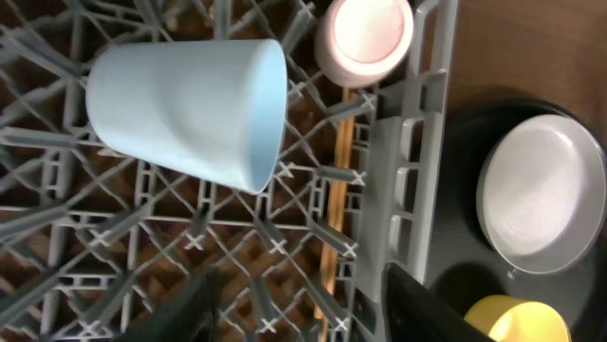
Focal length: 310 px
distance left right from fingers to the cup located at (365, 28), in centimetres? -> right: 4.0 cm
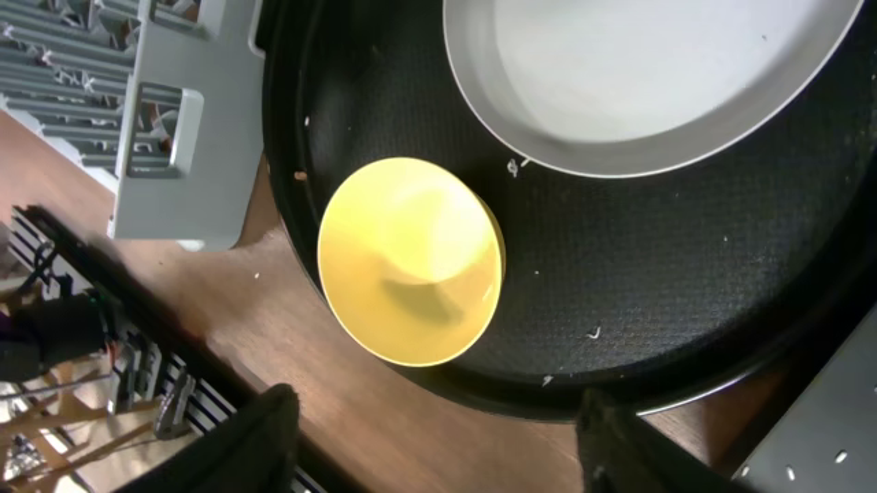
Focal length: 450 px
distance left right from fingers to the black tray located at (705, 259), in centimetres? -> right: 14.0 cm
